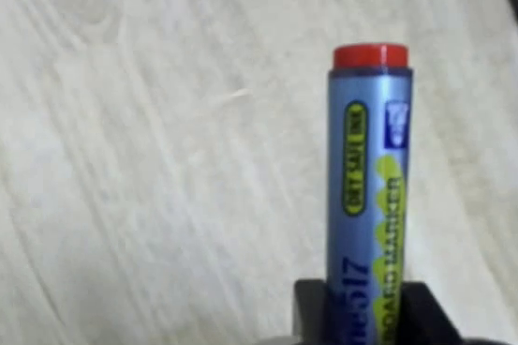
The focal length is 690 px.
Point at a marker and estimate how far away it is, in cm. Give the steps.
Position in the image: (368, 179)
Opposite edges: (327, 237), (405, 238)
Size in pixels = sqrt((405 - 327)^2 + (238 - 237)^2) = 78 px
Actual size: about 1.7 cm
Distance from the camera = focal length * actual size / size in pixels = 690 * 1.7 / 78 = 15.0 cm
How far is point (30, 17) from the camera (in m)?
0.37
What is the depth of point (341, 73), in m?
0.15
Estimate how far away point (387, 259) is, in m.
0.15
